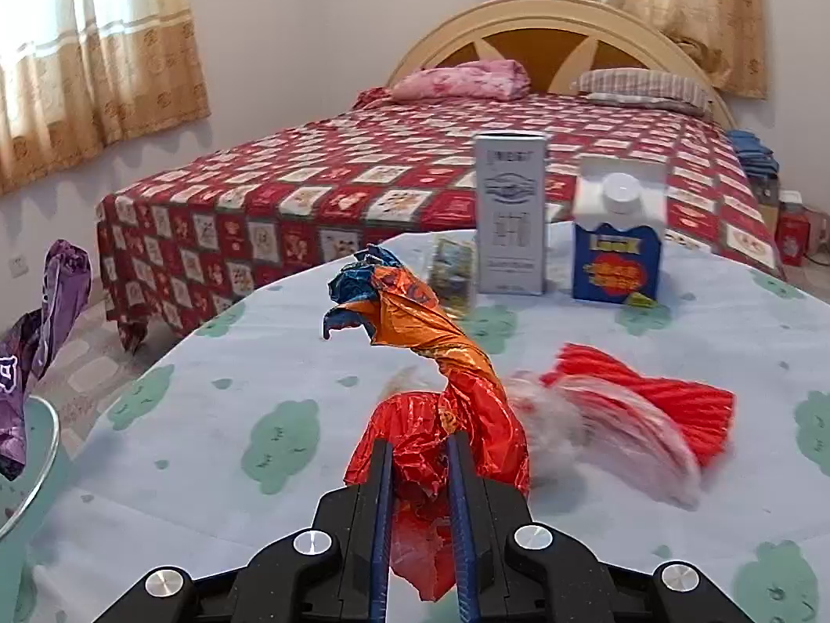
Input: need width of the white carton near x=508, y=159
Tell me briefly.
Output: 2.1 in or so.
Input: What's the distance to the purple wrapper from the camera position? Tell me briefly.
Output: It's 8.1 in away.
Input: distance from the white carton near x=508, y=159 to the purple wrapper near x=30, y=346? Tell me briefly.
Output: About 13.5 in apart.
